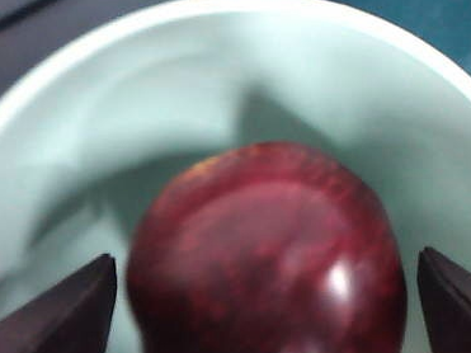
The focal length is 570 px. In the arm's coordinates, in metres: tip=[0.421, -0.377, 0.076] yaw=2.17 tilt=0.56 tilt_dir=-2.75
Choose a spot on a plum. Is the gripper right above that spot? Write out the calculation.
Plum: pixel (268, 285)
Where the gripper would land: (274, 267)
Offset right in the image ~ -0.005 m
Offset up in the image ~ -0.002 m
Image right, in the arm's axes = (cos(yaw), sin(yaw)) = (cos(2.17), sin(2.17)) = (-0.564, 0.826)
Image up, in the arm's axes = (-sin(yaw), cos(yaw)) = (-0.826, -0.564)
Move = offset right * image right + offset up * image up = -0.005 * (-0.564, 0.826) + (-0.002) * (-0.826, -0.564) = (0.004, -0.003) m
Target = tip + move = (0.421, -0.377) + (0.004, -0.003) = (0.425, -0.380) m
Distance to move = sqrt(0.004**2 + (-0.003)**2) = 0.005 m
Lined up (within 0.02 m)? 0.005 < 0.02, so yes
